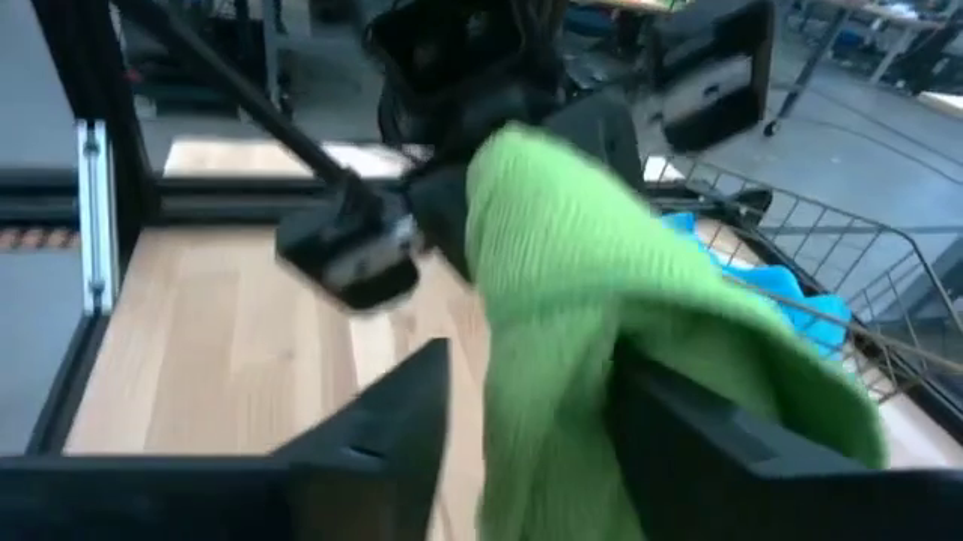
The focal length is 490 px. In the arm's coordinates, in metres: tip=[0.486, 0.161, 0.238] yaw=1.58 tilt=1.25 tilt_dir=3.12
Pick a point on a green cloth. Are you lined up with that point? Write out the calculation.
Green cloth: at (587, 272)
Spot straight below the gripper: (530, 355)
Gap right in the picture ≈ 0.004 m
Gap up in the picture ≈ -0.007 m (as if seen from straight overhead; perspective puts the point's pixel above the landing spot)
Picture right, in the arm's axes = (cos(yaw), sin(yaw)) = (cos(1.58), sin(1.58)) = (-0.009, 1.000)
Picture up, in the arm's axes = (-sin(yaw), cos(yaw)) = (-1.000, -0.009)
Move = gap right × picture right + gap up × picture up = 0.004 × (-0.009, 1.000) + (-0.007) × (-1.000, -0.009) = (0.007, 0.004) m
Target = tip + move = (0.486, 0.161) + (0.007, 0.004) = (0.493, 0.165) m
Length of the move = √(0.007² + 0.004²) = 0.008 m
Lined up (within 0.02 m)? 0.008 < 0.02, so yes
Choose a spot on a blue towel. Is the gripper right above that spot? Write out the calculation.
Blue towel: at (774, 278)
Spot straight below the gripper: (530, 355)
Gap right in the picture ≈ 0.285 m
Gap up in the picture ≈ 0.281 m
Picture right, in the arm's axes = (cos(yaw), sin(yaw)) = (cos(1.58), sin(1.58)) = (-0.009, 1.000)
Picture up, in the arm's axes = (-sin(yaw), cos(yaw)) = (-1.000, -0.009)
Move = gap right × picture right + gap up × picture up = 0.285 × (-0.009, 1.000) + 0.281 × (-1.000, -0.009) = (-0.284, 0.282) m
Target = tip + move = (0.486, 0.161) + (-0.284, 0.282) = (0.202, 0.443) m
Length of the move = √((-0.284)² + 0.282²) = 0.400 m
Lined up (within 0.02 m)? 0.400 ≥ 0.02, so no
